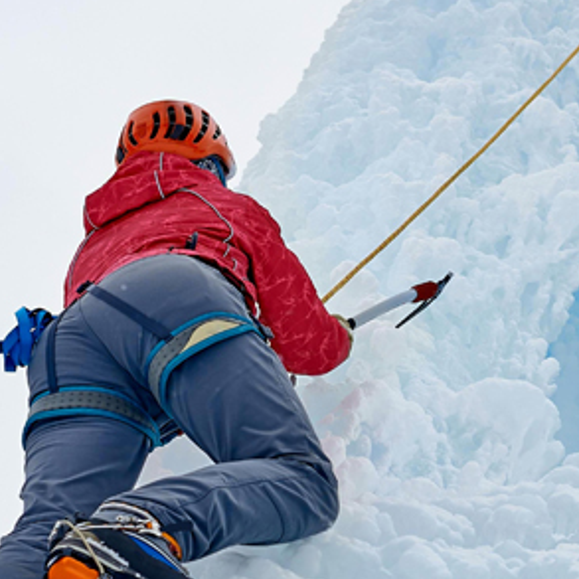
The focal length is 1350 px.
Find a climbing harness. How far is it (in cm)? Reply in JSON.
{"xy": [155, 370], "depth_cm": 222.8}
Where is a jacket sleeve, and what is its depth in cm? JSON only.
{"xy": [291, 301], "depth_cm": 258.5}
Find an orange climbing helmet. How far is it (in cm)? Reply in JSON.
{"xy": [174, 133], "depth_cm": 280.3}
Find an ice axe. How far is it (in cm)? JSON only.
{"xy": [402, 301], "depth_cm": 298.1}
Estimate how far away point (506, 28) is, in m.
4.013
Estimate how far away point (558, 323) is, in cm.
338.2
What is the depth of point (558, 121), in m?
3.674
